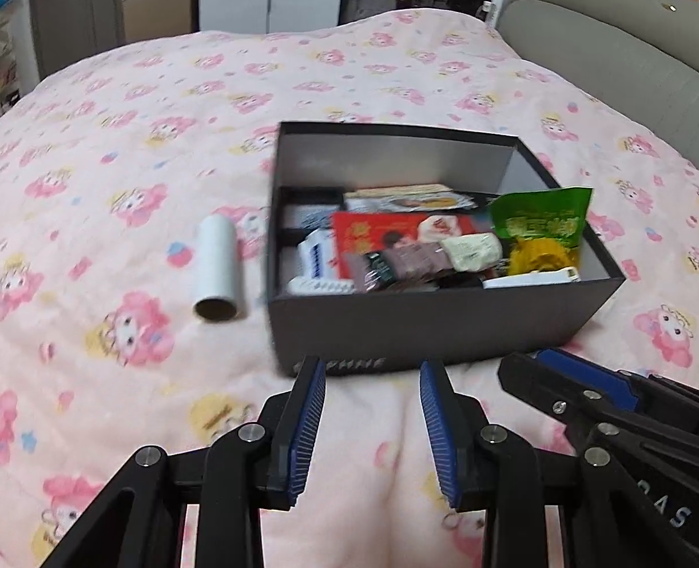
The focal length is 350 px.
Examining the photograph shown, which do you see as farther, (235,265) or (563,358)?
(235,265)

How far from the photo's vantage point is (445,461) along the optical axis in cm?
7.5

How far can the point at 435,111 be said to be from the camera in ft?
2.050

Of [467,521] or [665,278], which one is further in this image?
[665,278]

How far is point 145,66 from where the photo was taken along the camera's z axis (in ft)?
2.353

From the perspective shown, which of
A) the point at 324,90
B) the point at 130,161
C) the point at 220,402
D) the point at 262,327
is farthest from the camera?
the point at 324,90

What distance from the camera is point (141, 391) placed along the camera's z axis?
243 millimetres

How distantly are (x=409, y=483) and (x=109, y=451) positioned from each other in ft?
0.753

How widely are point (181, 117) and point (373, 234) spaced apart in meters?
0.481

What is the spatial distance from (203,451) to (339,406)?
0.628 ft

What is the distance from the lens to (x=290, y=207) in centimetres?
35.3

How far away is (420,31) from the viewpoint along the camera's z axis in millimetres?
881

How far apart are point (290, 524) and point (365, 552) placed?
5.4 centimetres

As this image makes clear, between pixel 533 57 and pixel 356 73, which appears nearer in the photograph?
pixel 356 73

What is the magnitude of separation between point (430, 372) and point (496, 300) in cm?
14.4

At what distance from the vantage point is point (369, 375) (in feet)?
0.936

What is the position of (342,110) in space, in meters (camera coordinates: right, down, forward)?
(-0.015, -0.315, 0.583)

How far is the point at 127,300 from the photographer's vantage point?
0.970 ft

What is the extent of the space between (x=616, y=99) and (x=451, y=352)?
875 mm

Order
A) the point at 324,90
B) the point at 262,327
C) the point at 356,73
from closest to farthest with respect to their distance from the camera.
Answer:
the point at 262,327, the point at 324,90, the point at 356,73

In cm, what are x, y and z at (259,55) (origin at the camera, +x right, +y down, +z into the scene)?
(-24.5, -59.6, 76.1)

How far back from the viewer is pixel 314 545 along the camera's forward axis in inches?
7.38

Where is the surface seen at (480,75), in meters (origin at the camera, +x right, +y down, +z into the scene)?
(0.301, -0.491, 0.678)
